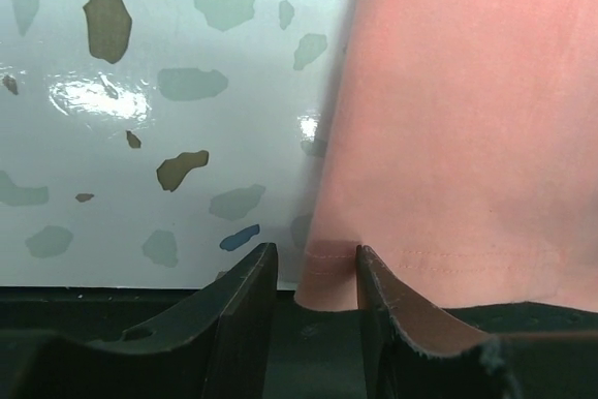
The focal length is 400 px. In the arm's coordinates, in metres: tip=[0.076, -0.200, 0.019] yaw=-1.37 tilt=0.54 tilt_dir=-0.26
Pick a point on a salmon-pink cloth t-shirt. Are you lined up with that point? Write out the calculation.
Salmon-pink cloth t-shirt: at (494, 156)
Where the gripper would land: (313, 252)
Gap right in the picture ≈ 0.072 m
Gap up in the picture ≈ 0.032 m
Picture right, in the arm's axes = (cos(yaw), sin(yaw)) = (cos(-1.37), sin(-1.37)) = (0.199, -0.980)
Picture up, in the arm's axes = (-sin(yaw), cos(yaw)) = (0.980, 0.199)
Move = gap right × picture right + gap up × picture up = 0.072 × (0.199, -0.980) + 0.032 × (0.980, 0.199) = (0.046, -0.064) m
Target = tip + move = (0.076, -0.200) + (0.046, -0.064) = (0.122, -0.264) m
Distance to move = √(0.046² + (-0.064)²) = 0.079 m
Lined up (within 0.02 m)? 0.079 ≥ 0.02, so no
